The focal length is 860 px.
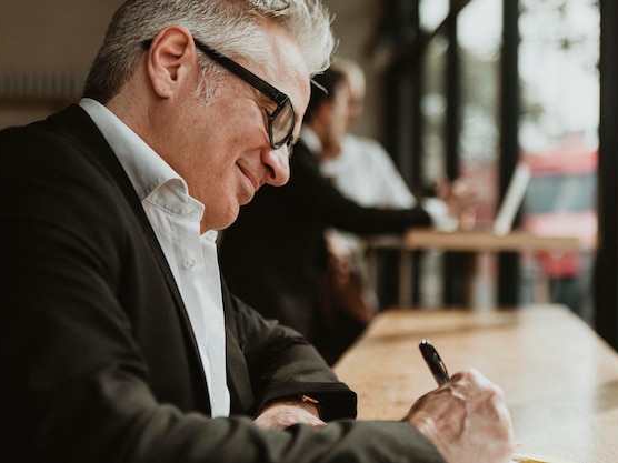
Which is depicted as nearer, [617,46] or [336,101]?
[617,46]

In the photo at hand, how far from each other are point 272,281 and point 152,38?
1651 millimetres

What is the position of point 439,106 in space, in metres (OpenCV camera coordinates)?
(0.88, -0.85, 5.78)

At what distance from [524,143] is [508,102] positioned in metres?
0.20

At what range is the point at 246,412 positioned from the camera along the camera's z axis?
1304mm

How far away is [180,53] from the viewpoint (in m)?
1.11

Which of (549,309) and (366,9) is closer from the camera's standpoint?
(549,309)

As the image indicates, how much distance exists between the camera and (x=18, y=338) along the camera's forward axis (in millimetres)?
745

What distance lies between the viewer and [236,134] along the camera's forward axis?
1.16 m

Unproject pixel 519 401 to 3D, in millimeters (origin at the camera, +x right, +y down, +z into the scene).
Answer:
(387, 313, 1580)

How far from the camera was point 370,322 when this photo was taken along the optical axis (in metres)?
3.54

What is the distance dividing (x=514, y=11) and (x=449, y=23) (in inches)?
19.3

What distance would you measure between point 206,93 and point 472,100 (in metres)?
3.93

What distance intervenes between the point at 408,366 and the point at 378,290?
204 inches

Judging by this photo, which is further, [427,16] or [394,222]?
[427,16]

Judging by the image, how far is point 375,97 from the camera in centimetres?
743

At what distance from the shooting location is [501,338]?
2429 mm

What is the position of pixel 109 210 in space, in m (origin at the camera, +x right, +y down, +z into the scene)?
(-0.21, -0.02, 0.89)

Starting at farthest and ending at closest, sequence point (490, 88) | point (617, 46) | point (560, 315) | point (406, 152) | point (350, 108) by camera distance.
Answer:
1. point (406, 152)
2. point (490, 88)
3. point (350, 108)
4. point (560, 315)
5. point (617, 46)

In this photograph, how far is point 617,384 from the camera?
1737mm

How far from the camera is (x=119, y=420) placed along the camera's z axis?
74 cm

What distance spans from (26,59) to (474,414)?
7644mm

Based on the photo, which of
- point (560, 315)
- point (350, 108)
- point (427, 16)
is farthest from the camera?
point (427, 16)
